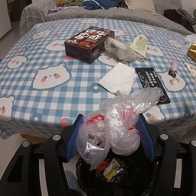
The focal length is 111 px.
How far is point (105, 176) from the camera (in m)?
0.447
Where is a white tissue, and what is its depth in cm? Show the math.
Position in the image: (119, 78)
Opposite edges: (109, 71), (131, 87)
Span in the image = √((131 − 109)² + (87 − 71)²) = 27 px
Physical span ≈ 6.7 cm
Depth = focal length × physical span / span in the image = 111 × 6.7 / 27 = 27.5 cm
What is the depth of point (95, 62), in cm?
29.6
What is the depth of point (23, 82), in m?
0.227
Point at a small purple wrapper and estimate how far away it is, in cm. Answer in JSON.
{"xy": [173, 67], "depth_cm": 31.3}
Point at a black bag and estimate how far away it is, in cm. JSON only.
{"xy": [116, 178], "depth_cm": 45.4}
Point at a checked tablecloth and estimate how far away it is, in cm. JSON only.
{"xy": [21, 83], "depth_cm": 22.4}
